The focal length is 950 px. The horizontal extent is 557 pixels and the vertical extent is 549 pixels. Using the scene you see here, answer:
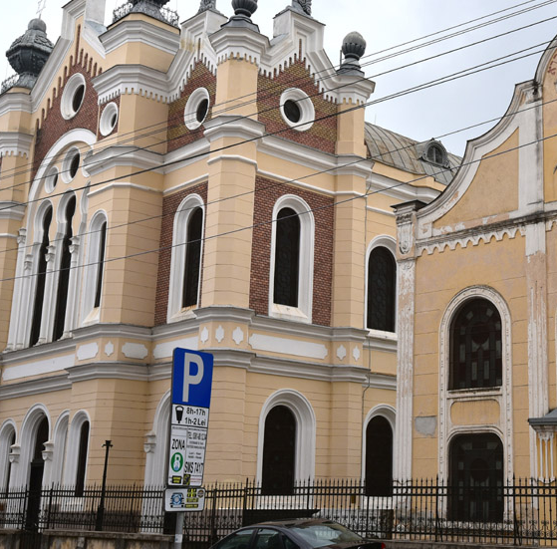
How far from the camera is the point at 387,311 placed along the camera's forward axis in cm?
3235

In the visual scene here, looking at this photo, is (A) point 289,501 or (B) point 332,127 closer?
(A) point 289,501

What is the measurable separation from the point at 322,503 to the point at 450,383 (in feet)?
25.0

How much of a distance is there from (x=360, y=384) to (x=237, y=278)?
5569mm

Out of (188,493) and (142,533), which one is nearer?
(188,493)

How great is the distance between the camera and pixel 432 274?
22.1 m

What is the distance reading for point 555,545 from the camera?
18.5 metres

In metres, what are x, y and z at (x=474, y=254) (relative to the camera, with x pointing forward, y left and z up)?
(21.42, -4.41, 0.45)

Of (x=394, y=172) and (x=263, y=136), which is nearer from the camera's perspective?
(x=263, y=136)

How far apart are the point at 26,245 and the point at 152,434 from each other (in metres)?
11.3

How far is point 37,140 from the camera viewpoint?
123ft

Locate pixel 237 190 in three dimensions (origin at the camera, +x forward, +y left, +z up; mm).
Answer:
(27743, 1199, 2457)

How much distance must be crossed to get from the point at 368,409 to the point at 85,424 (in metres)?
9.08

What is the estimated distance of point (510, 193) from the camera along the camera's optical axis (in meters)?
21.0

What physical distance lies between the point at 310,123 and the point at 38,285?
12.6 m

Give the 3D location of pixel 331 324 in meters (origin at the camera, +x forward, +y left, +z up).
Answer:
(30.13, -1.67, -1.57)

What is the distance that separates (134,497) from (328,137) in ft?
46.6

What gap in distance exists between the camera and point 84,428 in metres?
30.5

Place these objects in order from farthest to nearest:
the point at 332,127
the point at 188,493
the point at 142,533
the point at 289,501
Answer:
1. the point at 332,127
2. the point at 289,501
3. the point at 142,533
4. the point at 188,493

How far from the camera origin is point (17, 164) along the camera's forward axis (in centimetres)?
3777

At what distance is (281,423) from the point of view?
28.6m

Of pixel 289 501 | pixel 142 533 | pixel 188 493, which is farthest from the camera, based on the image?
pixel 289 501

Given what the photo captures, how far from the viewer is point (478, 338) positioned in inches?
833
